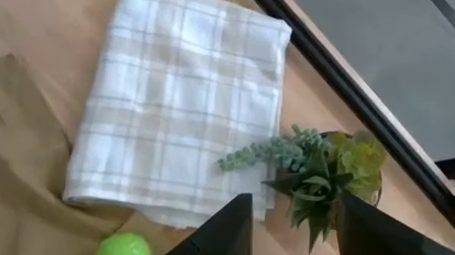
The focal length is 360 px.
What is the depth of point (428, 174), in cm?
45.7
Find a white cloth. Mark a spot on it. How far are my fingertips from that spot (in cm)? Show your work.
Where the fingertips would meet: pixel (298, 206), depth: about 10.9 cm
White cloth: pixel (184, 101), depth: about 37.9 cm
Forward = object depth - fingertip depth = 37.9 - 10.9 = 27.0 cm
Right of the fingertips: about -9.5 cm
Down from the fingertips: about -6.6 cm
Straight-line distance = sqrt(forward^2 + right^2 + down^2) = sqrt(27.0^2 + (-9.5)^2 + (-6.6)^2) = 29.4 cm
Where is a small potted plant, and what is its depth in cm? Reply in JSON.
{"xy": [328, 163], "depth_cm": 34.8}
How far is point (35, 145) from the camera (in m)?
0.34
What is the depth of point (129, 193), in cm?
34.4
